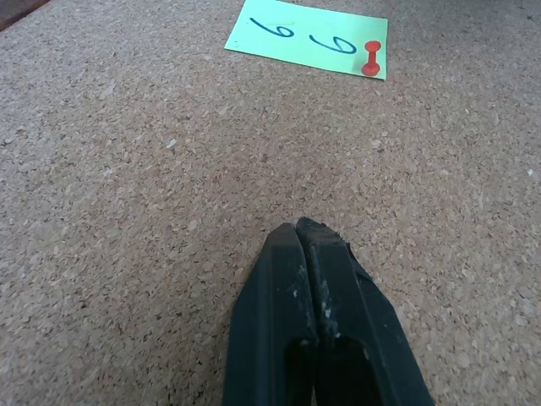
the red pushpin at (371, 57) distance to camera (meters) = 0.144
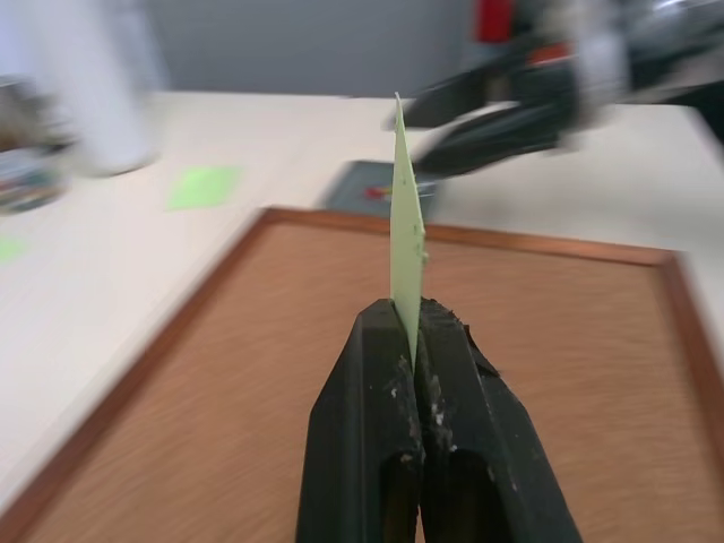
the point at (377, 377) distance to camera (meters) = 0.066
